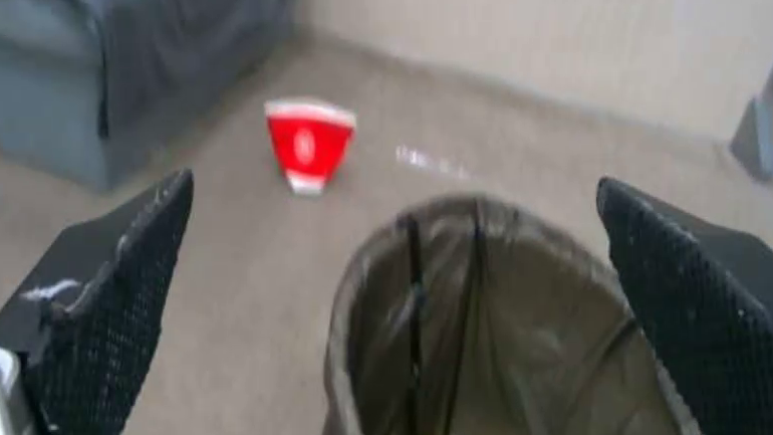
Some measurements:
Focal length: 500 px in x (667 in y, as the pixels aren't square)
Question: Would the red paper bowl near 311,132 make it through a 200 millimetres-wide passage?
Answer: Yes

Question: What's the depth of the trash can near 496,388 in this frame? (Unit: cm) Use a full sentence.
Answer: The trash can near 496,388 has a depth from the camera of 43.4 centimetres.

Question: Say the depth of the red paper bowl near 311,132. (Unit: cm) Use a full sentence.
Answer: The red paper bowl near 311,132 sits 83.9 centimetres from the camera.

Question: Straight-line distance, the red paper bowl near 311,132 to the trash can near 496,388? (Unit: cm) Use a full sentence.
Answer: The Euclidean distance from the red paper bowl near 311,132 to the trash can near 496,388 measures 49.1 centimetres.

